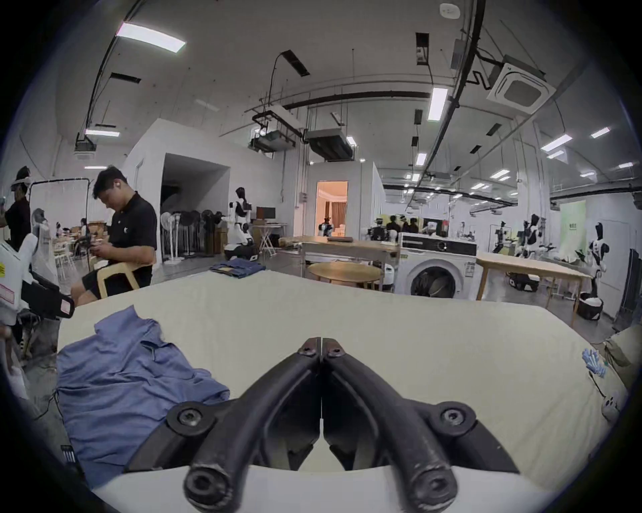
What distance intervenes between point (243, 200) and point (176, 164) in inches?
92.10

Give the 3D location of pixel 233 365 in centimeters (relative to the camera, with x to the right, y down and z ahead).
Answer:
(-18.8, 23.3, 33.6)

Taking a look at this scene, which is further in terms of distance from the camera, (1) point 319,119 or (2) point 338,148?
(1) point 319,119

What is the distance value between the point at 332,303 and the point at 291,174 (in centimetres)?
603.4

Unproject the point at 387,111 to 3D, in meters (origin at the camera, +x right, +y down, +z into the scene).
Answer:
(2.367, -5.162, 5.193)

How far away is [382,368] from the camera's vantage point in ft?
1.20

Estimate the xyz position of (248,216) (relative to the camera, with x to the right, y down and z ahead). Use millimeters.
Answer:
(-1545, -843, 3794)

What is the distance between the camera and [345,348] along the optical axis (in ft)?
1.46

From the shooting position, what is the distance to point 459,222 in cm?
643.2

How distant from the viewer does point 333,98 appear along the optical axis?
3140 millimetres

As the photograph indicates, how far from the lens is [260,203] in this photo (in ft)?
18.15

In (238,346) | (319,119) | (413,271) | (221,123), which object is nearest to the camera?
(238,346)

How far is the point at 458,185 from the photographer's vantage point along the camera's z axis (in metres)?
6.61

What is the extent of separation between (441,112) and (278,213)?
553.9 cm

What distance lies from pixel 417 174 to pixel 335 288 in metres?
8.50

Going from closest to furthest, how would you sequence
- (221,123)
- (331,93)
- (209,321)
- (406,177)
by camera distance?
(209,321), (331,93), (221,123), (406,177)

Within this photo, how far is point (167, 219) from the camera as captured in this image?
9.776 ft

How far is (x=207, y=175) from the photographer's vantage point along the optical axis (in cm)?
464.6

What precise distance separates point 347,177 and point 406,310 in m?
6.08

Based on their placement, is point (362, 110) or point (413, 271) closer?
point (413, 271)

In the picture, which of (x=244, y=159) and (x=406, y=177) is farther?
(x=406, y=177)

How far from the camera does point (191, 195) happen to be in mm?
5030

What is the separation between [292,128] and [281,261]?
150.09 inches
